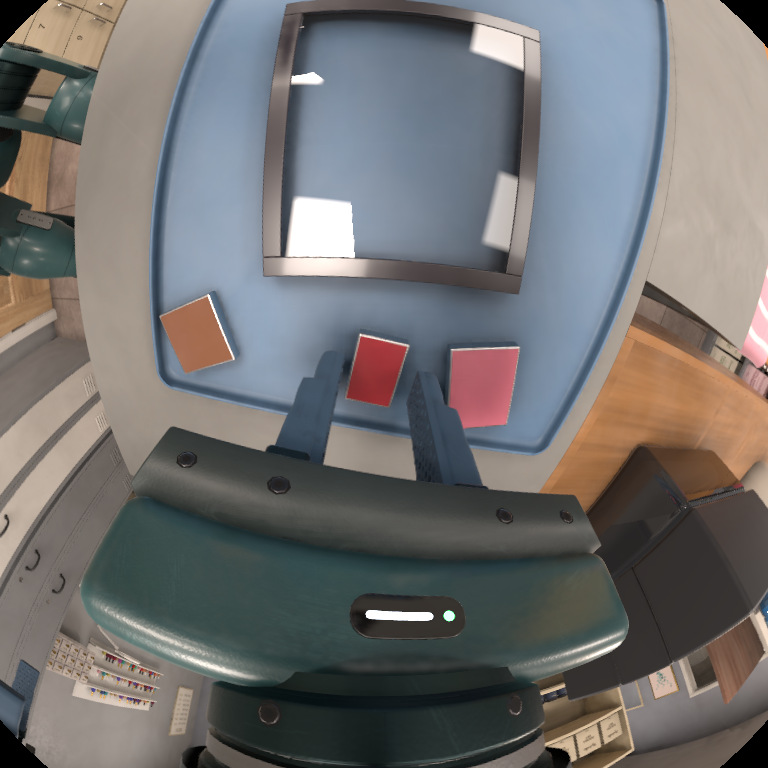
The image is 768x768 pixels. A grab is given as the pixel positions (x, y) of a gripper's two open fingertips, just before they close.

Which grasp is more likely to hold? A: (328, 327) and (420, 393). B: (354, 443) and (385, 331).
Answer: A

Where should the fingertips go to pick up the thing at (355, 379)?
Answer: [[330, 358], [419, 376]]

